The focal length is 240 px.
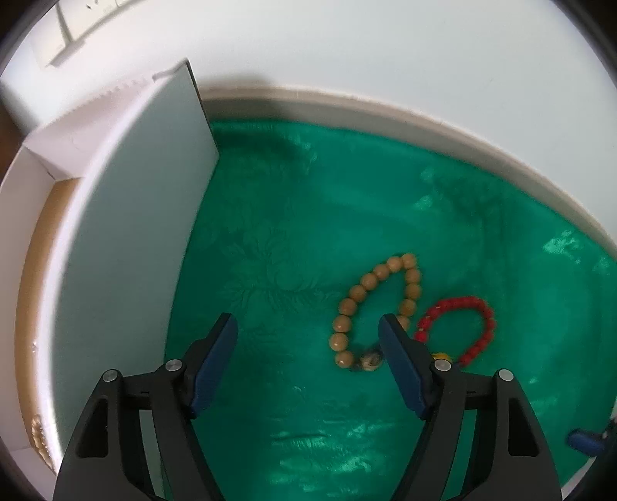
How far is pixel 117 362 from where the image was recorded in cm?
8.6

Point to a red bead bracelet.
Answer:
[483, 335]

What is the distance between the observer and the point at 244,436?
0.384ft

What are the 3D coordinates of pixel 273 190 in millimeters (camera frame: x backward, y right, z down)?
(-173, -24, -48)

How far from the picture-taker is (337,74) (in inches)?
5.49

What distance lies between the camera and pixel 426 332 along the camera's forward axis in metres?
0.139

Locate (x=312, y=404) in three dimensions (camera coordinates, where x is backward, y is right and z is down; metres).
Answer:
(-0.126, 0.004, 0.092)

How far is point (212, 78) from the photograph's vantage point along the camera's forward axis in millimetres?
149

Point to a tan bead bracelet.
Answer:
(349, 306)

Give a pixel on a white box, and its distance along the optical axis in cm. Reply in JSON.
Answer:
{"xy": [130, 215], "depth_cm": 9.6}

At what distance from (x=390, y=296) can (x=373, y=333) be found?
27 mm

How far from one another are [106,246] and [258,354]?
0.348 ft

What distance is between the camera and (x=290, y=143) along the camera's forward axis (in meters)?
0.175

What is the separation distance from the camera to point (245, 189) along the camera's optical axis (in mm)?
174

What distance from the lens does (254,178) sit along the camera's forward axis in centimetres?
17.7

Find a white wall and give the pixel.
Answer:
(385, 46)

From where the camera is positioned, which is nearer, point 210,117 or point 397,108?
point 397,108

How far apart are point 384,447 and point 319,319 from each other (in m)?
0.103

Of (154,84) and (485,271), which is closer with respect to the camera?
(154,84)

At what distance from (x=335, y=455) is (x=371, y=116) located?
0.245 meters

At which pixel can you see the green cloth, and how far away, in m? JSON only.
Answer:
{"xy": [308, 215], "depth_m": 0.166}
